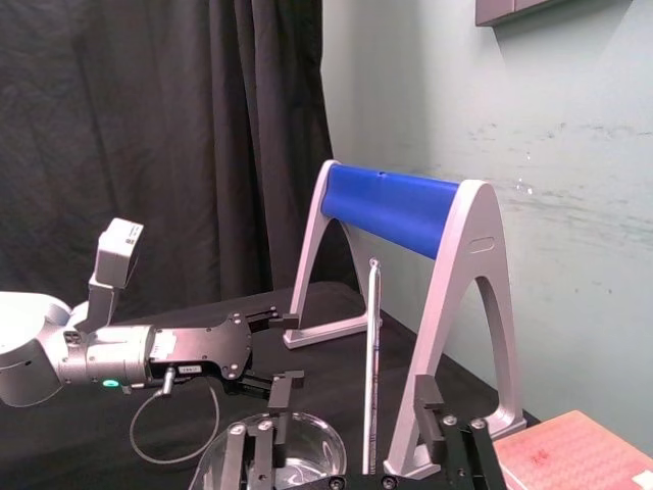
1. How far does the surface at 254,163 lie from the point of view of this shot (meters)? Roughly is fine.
1.09 meters
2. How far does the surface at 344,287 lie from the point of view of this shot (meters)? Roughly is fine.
0.84 meters
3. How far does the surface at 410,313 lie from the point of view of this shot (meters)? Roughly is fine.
1.16 meters
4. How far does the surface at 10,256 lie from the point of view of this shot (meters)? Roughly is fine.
1.23 meters
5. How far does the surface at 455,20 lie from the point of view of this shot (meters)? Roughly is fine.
0.81 meters
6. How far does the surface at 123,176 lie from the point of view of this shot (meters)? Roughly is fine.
1.18 meters
